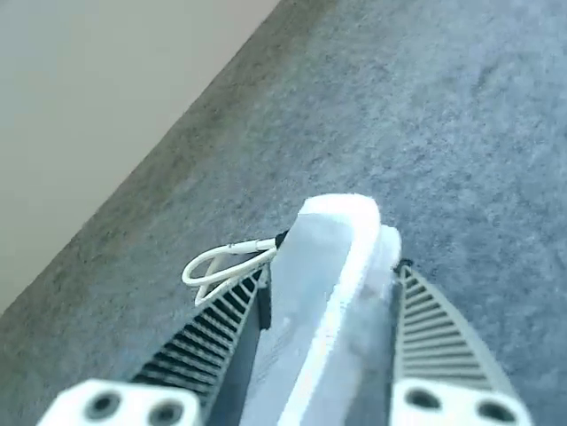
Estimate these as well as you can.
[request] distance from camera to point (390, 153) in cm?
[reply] I'd say 30.0cm.
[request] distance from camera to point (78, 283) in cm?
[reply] I'd say 43.6cm.
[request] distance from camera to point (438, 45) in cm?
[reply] I'd say 33.5cm.
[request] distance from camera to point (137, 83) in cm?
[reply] I'd say 47.0cm.
